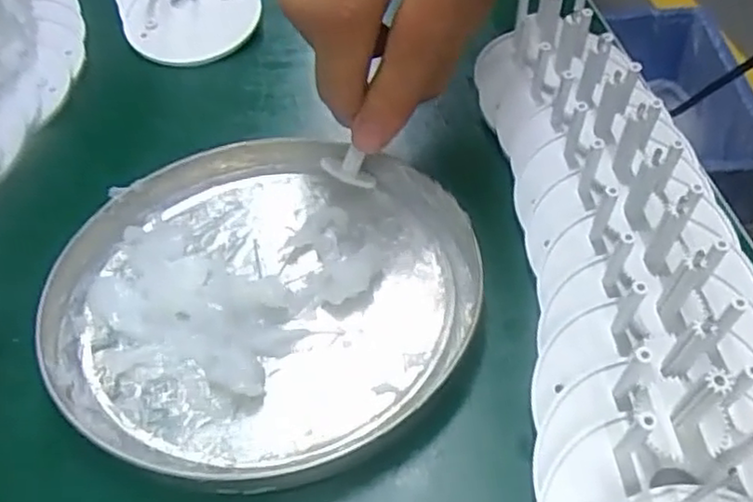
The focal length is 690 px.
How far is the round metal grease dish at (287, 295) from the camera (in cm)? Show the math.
Endpoints: (36, 314), (481, 314)
Physical size ≈ 13.6 cm
Apparent size = 481 - 36 = 445 px
Distance from the camera = focal length * physical size / apparent size = 690 * 13.6 / 445 = 21.1 cm
